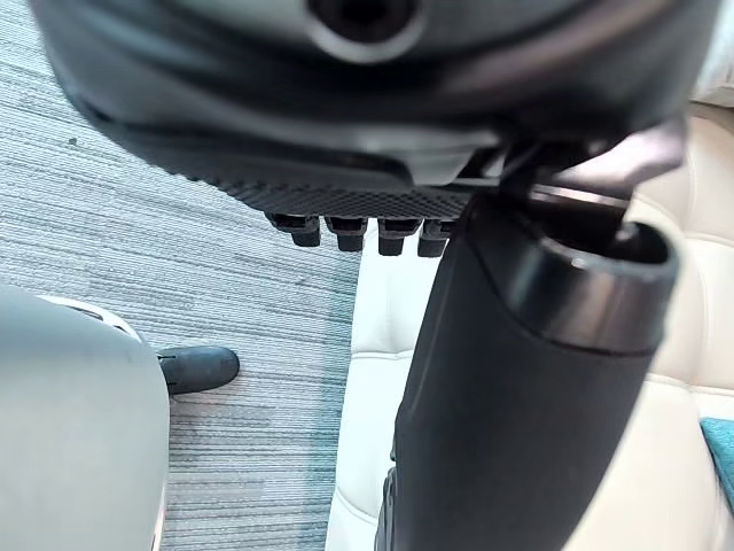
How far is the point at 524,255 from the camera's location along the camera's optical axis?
0.155 feet

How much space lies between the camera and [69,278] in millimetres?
517

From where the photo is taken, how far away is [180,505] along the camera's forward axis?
1.747ft

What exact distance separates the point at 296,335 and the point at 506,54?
62.3 centimetres

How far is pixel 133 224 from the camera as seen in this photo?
21.91 inches

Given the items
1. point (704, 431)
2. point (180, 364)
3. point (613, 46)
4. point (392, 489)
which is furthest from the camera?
point (180, 364)

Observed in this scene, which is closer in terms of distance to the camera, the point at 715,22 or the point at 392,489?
the point at 715,22

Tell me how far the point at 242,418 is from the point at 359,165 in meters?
0.619

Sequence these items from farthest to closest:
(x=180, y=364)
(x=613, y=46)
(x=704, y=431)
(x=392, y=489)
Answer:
(x=180, y=364), (x=704, y=431), (x=392, y=489), (x=613, y=46)

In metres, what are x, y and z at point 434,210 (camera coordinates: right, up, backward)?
(0.011, 0.018, -0.074)

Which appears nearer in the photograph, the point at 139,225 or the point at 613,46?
the point at 613,46

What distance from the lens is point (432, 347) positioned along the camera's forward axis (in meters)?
0.062

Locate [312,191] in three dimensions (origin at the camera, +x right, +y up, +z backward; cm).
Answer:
(-1.4, 2.0, -6.9)

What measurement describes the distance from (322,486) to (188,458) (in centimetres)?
22.7

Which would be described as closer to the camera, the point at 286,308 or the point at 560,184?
the point at 560,184

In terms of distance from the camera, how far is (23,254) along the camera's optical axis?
1.641 feet

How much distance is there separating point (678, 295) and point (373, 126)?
0.471 meters

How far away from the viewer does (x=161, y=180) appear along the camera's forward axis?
1.899ft

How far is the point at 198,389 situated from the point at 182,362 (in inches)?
2.15

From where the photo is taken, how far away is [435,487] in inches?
2.44

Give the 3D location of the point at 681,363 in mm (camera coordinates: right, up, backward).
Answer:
(324, -75, -367)

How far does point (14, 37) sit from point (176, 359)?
594 millimetres

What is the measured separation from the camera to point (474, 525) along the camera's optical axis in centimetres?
5.9
